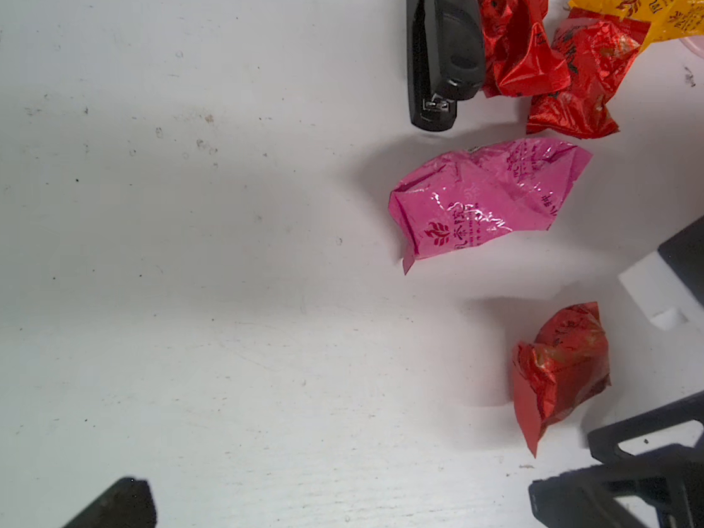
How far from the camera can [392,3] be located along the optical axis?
0.899ft

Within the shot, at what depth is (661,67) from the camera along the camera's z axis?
0.322 meters

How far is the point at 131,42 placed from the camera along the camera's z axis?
0.768 ft

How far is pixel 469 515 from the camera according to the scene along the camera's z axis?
0.248 meters

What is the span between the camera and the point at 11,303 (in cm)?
20.8

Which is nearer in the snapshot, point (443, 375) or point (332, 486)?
point (332, 486)

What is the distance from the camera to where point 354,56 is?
0.263 meters

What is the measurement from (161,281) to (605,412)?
11.12 inches

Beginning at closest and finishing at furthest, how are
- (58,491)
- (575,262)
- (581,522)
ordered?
(581,522) → (58,491) → (575,262)

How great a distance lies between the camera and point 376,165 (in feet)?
0.848

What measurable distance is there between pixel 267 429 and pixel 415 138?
0.183 metres

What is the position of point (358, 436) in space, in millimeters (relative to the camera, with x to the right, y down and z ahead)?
(4, 90, 239)

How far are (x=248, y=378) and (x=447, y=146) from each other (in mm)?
179

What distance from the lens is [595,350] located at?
234 millimetres

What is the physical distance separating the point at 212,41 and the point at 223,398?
7.41 inches

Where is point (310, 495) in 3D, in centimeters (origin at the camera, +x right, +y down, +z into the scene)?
(-2.2, 11.6, 23.0)

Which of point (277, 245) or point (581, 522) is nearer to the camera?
point (581, 522)

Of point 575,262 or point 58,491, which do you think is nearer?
point 58,491

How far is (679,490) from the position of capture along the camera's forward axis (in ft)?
0.551

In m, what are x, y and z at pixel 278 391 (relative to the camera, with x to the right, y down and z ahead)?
(-0.039, 0.064, 0.232)

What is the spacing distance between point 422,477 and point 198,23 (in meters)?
0.276

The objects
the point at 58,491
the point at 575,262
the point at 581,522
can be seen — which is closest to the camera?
the point at 581,522

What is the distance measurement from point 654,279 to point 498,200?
0.254ft
